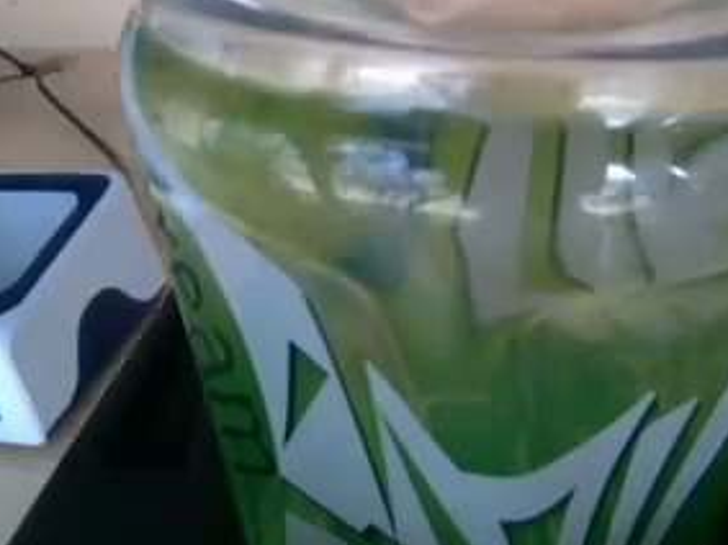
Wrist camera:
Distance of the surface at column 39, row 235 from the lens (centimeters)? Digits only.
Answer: 37.0
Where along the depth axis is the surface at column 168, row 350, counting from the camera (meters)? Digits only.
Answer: 0.100
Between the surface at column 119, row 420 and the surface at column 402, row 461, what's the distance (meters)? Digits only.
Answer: 0.032
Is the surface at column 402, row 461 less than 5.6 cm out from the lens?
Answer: nope
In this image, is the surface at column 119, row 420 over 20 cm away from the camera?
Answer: nope
